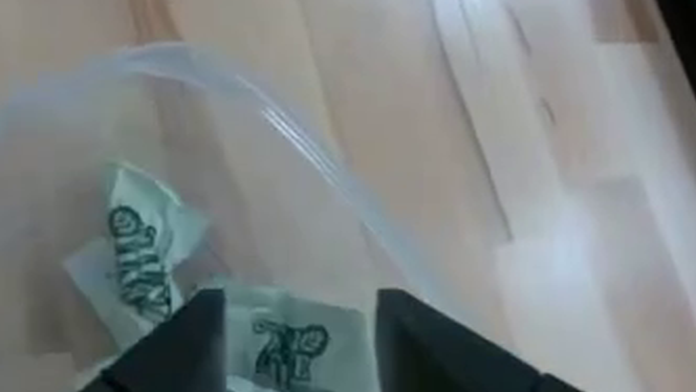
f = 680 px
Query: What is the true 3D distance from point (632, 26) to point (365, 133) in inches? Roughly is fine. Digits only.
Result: 6
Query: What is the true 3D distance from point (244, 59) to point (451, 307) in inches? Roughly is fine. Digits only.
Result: 4
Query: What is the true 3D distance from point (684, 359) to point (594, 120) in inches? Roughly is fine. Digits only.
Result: 4
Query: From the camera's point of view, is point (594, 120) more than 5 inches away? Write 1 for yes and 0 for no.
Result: 1
